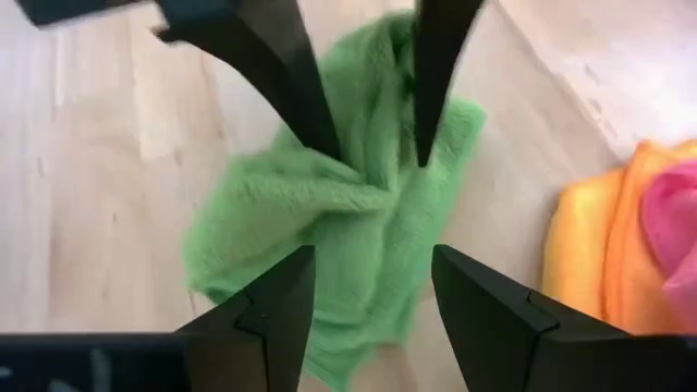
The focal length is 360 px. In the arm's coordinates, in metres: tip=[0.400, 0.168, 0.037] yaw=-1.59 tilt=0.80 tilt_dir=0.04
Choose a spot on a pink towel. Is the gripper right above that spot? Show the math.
Pink towel: at (669, 207)
Where the gripper would land: (380, 272)
Offset right in the picture ≈ 0.122 m
Offset up in the picture ≈ 0.029 m
Picture right, in the arm's axes = (cos(yaw), sin(yaw)) = (cos(-1.59), sin(-1.59)) = (-0.019, -1.000)
Picture up, in the arm's axes = (-sin(yaw), cos(yaw)) = (1.000, -0.019)
Move = offset right × picture right + offset up × picture up = 0.122 × (-0.019, -1.000) + 0.029 × (1.000, -0.019) = (0.027, -0.123) m
Goal = tip + move = (0.400, 0.168) + (0.027, -0.123) = (0.427, 0.045) m
Length of the move = √(0.027² + (-0.123)²) = 0.126 m
Lined up (within 0.02 m)? 0.126 ≥ 0.02, so no
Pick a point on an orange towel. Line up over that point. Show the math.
Orange towel: at (603, 278)
Where the gripper would land: (380, 272)
Offset right in the picture ≈ 0.087 m
Offset up in the picture ≈ 0.000 m
Picture right, in the arm's axes = (cos(yaw), sin(yaw)) = (cos(-1.59), sin(-1.59)) = (-0.019, -1.000)
Picture up, in the arm's axes = (-sin(yaw), cos(yaw)) = (1.000, -0.019)
Move = offset right × picture right + offset up × picture up = 0.087 × (-0.019, -1.000) + 0.000 × (1.000, -0.019) = (-0.002, -0.087) m
Goal = tip + move = (0.400, 0.168) + (-0.002, -0.087) = (0.398, 0.081) m
Length of the move = √((-0.002)² + (-0.087)²) = 0.087 m
Lined up before moving (within 0.02 m)? 0.087 ≥ 0.02, so no
